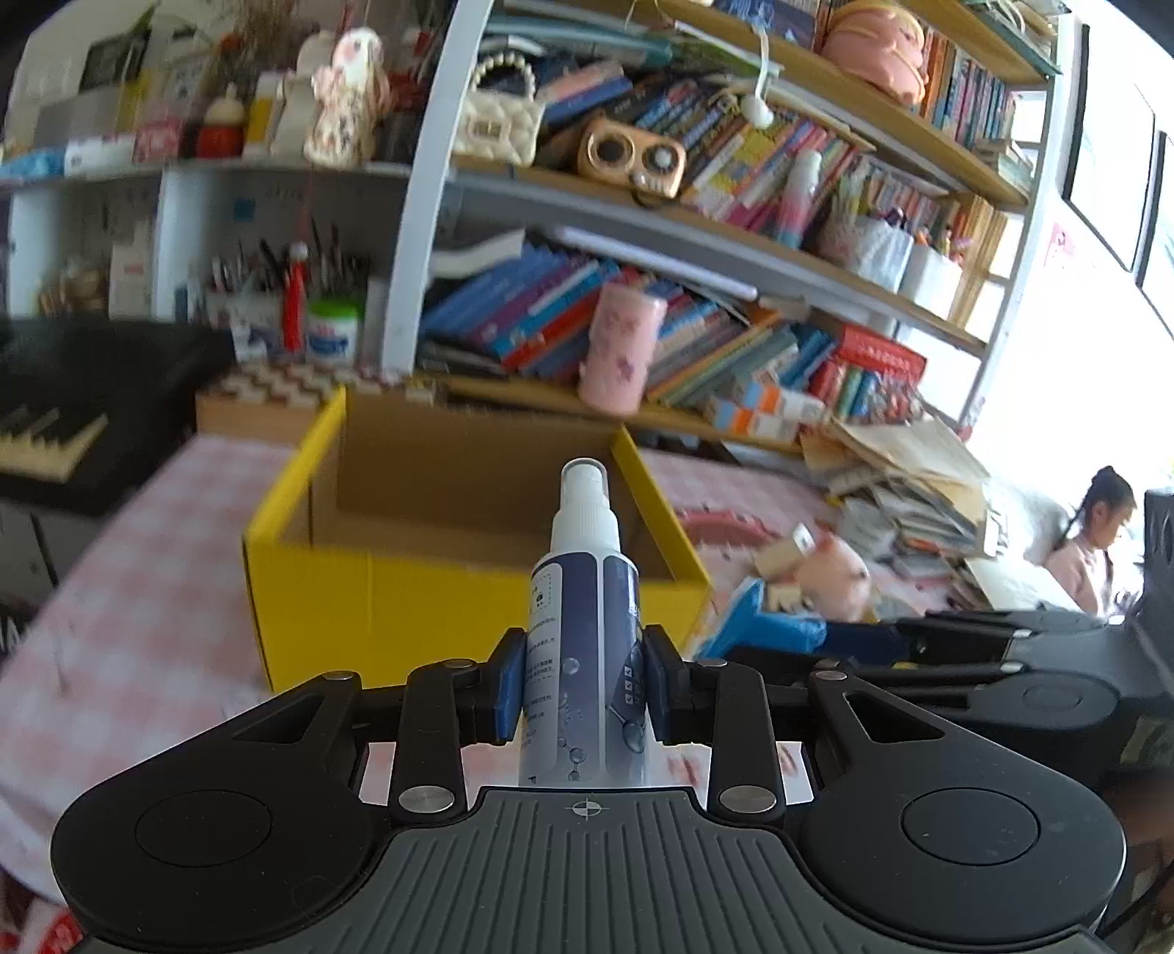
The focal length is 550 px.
Plotting raw top-origin pixel (x, y) centers on a standard y-up chart, which point sits nearer the chart's top, the pink cylinder at pixel (625, 326) or the white spray bottle at pixel (585, 660)?
=> the white spray bottle
Which of the white spray bottle at pixel (585, 660) or the pink cylinder at pixel (625, 326) could the wrist camera touch with a longer straight move?
=> the pink cylinder
